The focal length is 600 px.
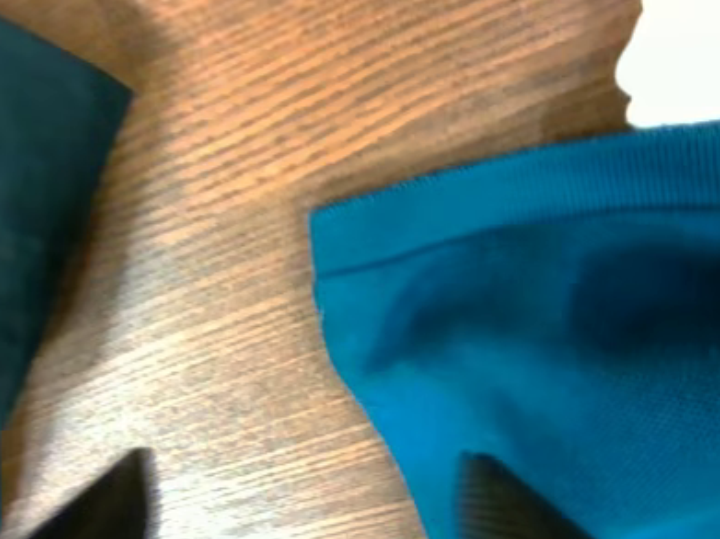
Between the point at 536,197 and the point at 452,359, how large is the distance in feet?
0.15

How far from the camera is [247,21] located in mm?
154

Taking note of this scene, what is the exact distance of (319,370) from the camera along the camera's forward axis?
0.566 ft

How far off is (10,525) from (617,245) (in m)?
0.20

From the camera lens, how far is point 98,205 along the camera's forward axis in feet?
0.54

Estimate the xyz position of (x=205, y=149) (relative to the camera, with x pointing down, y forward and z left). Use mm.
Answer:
(-33, 161, 43)

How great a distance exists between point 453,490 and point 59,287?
12.5 centimetres

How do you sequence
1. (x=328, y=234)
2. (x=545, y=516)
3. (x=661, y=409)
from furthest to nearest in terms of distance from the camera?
1. (x=328, y=234)
2. (x=661, y=409)
3. (x=545, y=516)

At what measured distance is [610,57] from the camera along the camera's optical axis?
0.504 feet

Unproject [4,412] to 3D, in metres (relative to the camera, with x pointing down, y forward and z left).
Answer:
(0.042, 0.166, 0.103)

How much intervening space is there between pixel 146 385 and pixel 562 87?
0.468 feet

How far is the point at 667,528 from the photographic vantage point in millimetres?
147

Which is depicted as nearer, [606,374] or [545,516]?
[545,516]

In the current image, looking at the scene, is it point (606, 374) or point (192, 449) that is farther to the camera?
point (192, 449)

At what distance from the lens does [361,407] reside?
174 mm

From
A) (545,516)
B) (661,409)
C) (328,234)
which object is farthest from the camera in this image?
(328,234)

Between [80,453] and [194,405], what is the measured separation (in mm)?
41

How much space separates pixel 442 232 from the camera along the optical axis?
156mm

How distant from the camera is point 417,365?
0.16 metres

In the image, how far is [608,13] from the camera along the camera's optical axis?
0.497ft

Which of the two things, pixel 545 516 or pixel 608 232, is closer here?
pixel 545 516

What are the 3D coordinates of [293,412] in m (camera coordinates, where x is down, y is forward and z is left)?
(0.042, 0.175, 0.020)

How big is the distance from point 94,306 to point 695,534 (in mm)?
168
